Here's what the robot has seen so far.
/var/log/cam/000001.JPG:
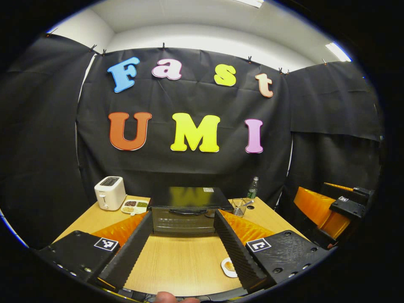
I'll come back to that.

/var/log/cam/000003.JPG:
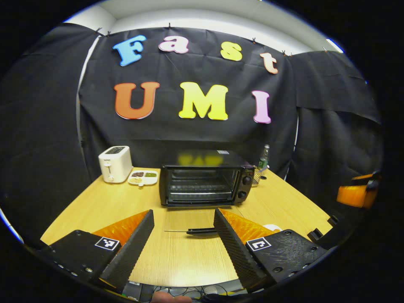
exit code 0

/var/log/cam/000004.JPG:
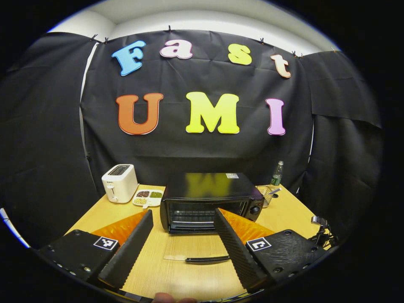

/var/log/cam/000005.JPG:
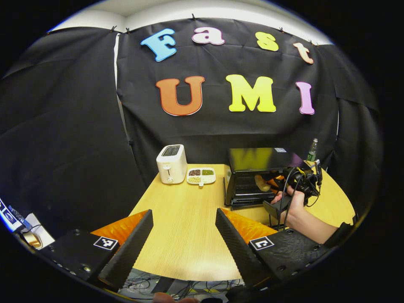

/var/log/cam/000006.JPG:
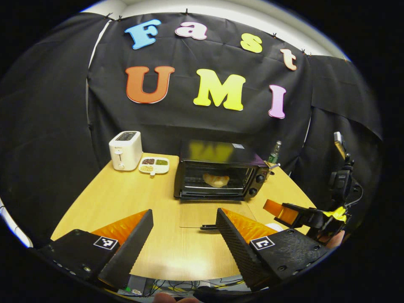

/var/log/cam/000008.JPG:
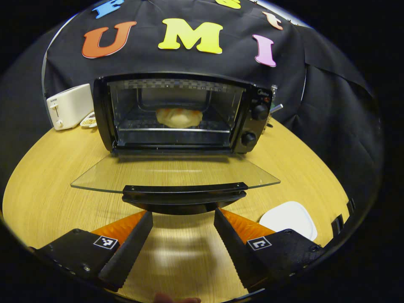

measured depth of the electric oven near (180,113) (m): 0.248
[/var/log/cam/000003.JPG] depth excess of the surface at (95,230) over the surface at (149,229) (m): 0.140
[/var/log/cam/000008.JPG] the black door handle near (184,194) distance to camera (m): 0.119
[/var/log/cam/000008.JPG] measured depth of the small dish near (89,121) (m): 0.348
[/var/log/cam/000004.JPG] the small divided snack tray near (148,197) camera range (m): 0.590
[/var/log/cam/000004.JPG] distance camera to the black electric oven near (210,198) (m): 0.365
